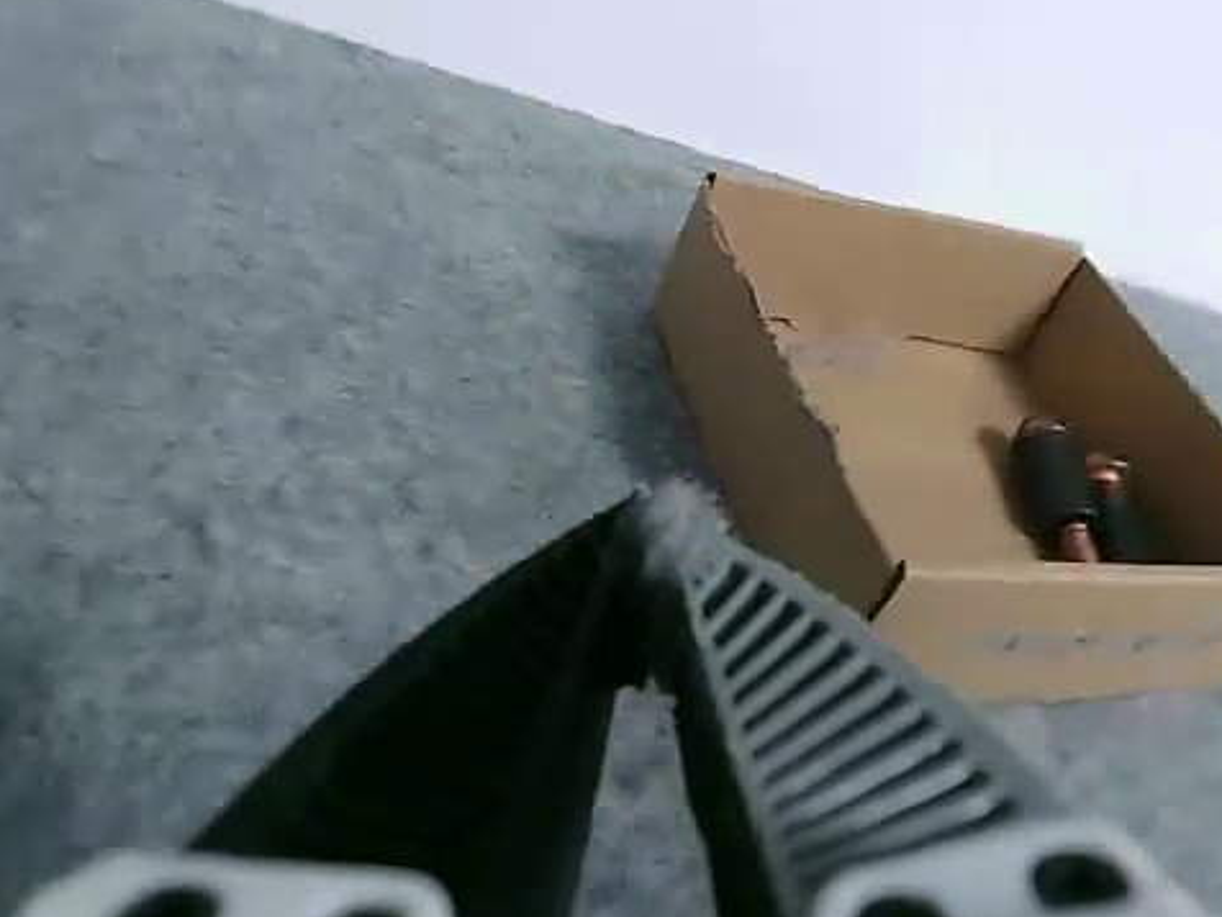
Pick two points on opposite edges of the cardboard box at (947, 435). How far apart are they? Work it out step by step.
Actual span ≈ 18.8 cm
Endpoints: (738, 180), (1154, 687)
Span in the image = √((1154 − 738)² + (687 − 180)²) = 656 px
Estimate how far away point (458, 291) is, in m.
0.352
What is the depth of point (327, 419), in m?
0.289
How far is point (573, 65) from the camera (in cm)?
47.0
